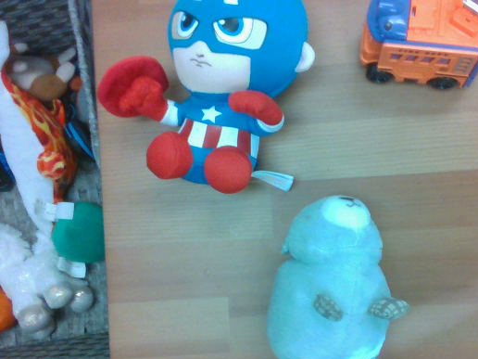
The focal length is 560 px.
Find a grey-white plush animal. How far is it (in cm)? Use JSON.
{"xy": [330, 296], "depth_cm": 38.0}
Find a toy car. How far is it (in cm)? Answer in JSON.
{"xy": [428, 42], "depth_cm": 38.8}
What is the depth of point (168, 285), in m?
0.44
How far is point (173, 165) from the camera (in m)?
0.40
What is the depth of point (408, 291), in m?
0.43
